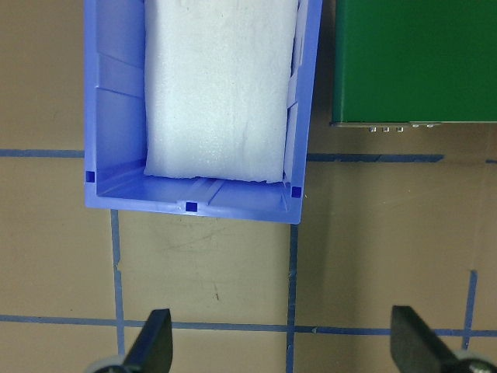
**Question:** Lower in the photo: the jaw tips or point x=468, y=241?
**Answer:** the jaw tips

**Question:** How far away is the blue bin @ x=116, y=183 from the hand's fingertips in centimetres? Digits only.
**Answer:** 26.1

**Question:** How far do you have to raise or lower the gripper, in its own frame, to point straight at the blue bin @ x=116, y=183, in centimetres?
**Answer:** 3.9 up

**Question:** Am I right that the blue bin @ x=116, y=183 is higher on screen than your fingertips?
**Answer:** yes

